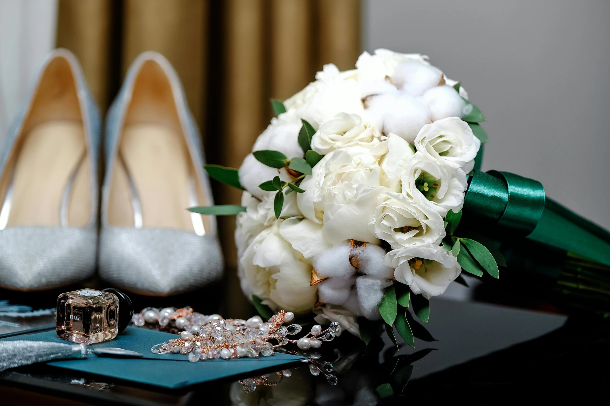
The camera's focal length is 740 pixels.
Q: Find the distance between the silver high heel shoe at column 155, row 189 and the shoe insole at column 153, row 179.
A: 0.007 metres
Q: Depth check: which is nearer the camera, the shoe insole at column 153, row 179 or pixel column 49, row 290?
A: pixel column 49, row 290
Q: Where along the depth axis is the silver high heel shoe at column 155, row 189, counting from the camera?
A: 0.515 metres
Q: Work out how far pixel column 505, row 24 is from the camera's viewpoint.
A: 0.500 metres
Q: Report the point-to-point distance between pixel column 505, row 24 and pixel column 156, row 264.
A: 0.284 metres
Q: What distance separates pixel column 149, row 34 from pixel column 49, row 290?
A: 0.242 metres
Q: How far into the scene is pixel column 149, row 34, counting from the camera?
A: 0.558 metres
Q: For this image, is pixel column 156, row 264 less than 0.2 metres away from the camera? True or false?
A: false
